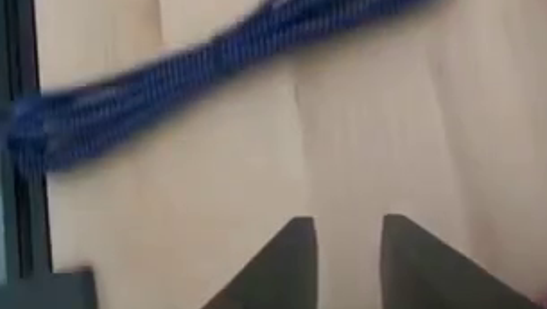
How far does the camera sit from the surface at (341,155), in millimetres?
approx. 192 mm
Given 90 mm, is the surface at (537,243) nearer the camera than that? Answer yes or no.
no
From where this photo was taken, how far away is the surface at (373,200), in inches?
approx. 7.3 in
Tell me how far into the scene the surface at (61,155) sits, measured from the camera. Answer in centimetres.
approx. 21.6 cm
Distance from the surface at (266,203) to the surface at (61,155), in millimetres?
approx. 79 mm
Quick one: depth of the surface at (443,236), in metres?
approx. 0.177 m
